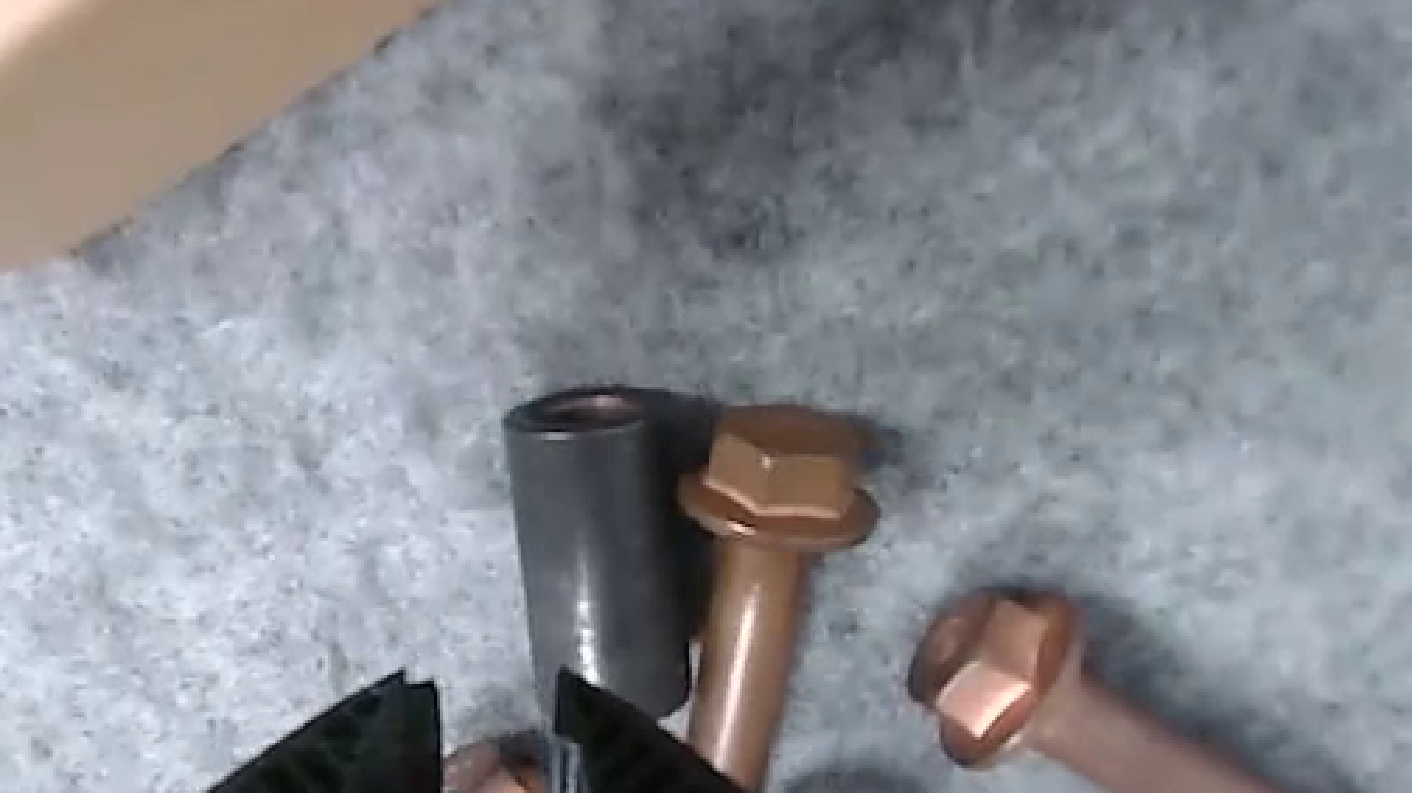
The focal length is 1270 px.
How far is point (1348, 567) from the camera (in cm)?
12.3
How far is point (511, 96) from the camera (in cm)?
12.1
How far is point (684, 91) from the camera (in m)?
0.118
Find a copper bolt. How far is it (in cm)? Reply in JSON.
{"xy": [783, 500], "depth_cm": 11.9}
